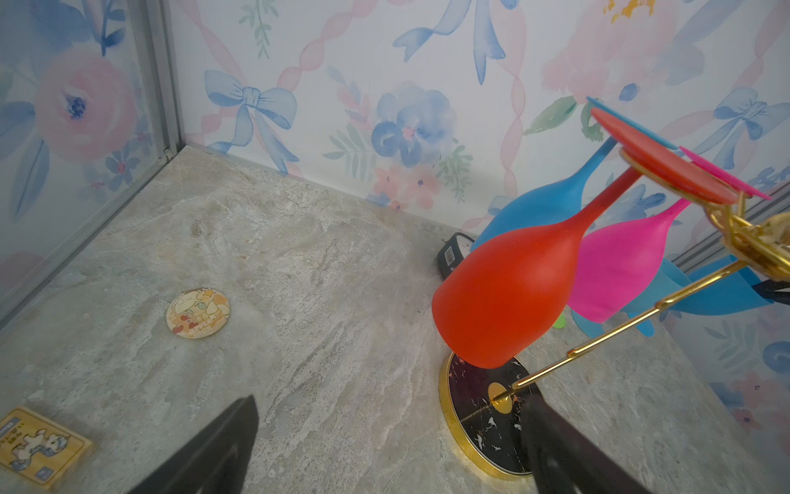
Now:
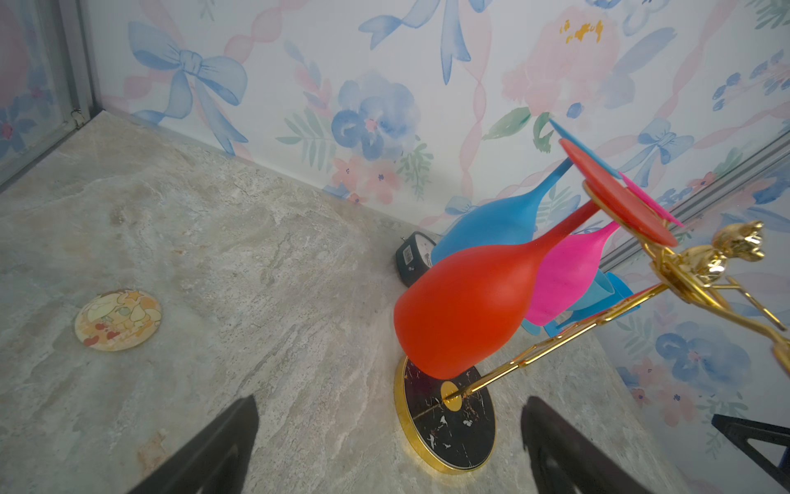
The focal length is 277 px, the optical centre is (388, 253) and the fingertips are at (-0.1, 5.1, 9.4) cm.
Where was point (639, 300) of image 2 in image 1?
[708, 279]
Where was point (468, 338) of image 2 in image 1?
[506, 324]
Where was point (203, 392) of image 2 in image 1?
[263, 377]
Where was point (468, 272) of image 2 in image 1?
[503, 255]
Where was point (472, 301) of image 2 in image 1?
[508, 284]
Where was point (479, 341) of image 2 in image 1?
[518, 327]
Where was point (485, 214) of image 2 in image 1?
[524, 201]
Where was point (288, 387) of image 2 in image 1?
[336, 379]
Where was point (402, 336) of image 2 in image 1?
[440, 327]
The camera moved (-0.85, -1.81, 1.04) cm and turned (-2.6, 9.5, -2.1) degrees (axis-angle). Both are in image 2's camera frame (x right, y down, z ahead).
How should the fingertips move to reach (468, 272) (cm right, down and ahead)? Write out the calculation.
Same point in image 1: (503, 255)
Lens distortion: small
Without the rotation = (503, 255) rotated by (2.6, -9.5, 2.1) degrees = (452, 246)
Parallax in y = 246 - 272 = -26 px
Pixels from centre = 246 - 253 = -7 px
Depth = (focal length × move down - pixels from centre × move ahead) / parallax = (277 × (-1.81) - (-7) × 1.04) / (-26) = (-501.37 - (-7.28)) / (-26) = -494.09 / (-26) = 19.0 cm
Right of the camera = (x - centre x) × depth / focal length = (468 - 388) × 19.0 / 277 = 5.5 cm
Down from the camera = (y - centre y) × depth / focal length = (272 - 253) × 19.0 / 277 = 1.3 cm
From the fingertips = (right, down, depth) - fingertips = (5.5, 1.3, 19.0) - (-0.1, 5.1, 9.4) = (5.6, -3.8, 9.6) cm
Between the fingers? no
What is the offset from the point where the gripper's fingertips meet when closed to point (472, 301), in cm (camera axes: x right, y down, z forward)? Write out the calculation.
Same point in image 1: (508, 284)
Lens distortion: small
Without the rotation = (508, 284) rotated by (2.6, -9.5, 2.1) degrees = (455, 273)
Parallax in y = 273 - 301 = -28 px
Pixels from centre = 273 - 253 = 20 px
Depth = (focal length × move down - pixels from centre × move ahead) / parallax = (277 × (-1.81) - 20 × 1.04) / (-28) = (-501.37 - 20.8) / (-28) = -522.17 / (-28) = 18.6 cm
Right of the camera ≈ 5.6 cm
Down from the camera ≈ 3.0 cm
From the fingertips = (right, down, depth) - fingertips = (5.6, 3.0, 18.6) - (-0.1, 5.1, 9.4) = (5.7, -2.1, 9.2) cm
Between the fingers? no
